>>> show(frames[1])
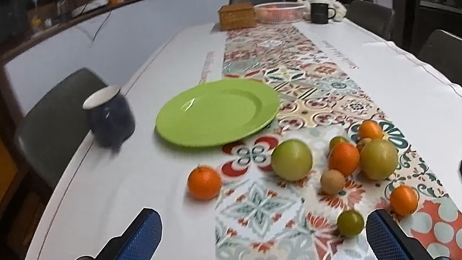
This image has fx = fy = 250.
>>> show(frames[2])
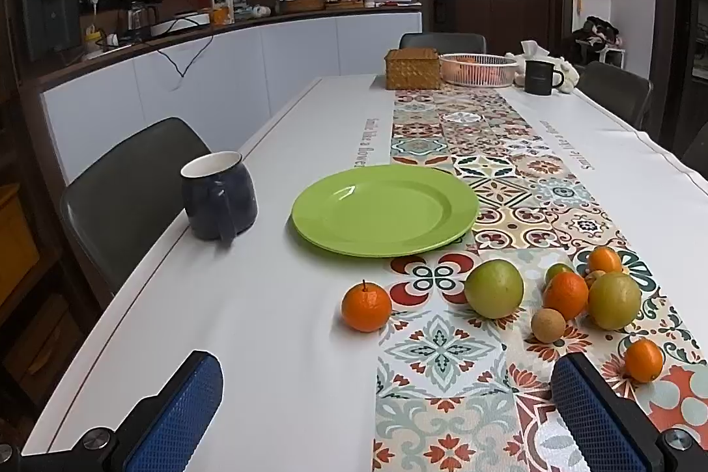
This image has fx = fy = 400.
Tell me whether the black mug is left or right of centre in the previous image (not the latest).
Left
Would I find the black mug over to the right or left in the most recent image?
Left
